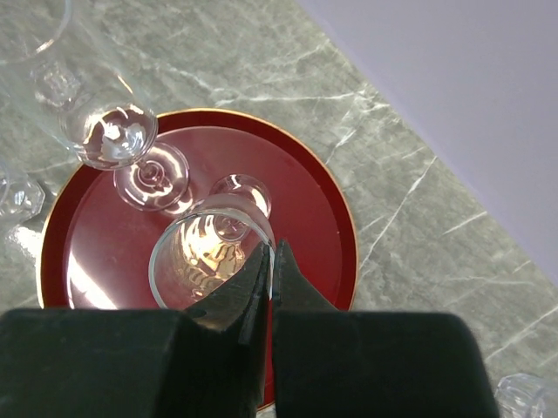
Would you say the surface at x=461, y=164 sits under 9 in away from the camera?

no

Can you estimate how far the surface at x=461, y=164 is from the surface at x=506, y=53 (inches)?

6.2

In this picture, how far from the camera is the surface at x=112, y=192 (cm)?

34.4

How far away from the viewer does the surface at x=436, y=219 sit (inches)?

15.9

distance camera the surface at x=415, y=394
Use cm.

2.9

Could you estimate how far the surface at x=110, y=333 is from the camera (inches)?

1.3

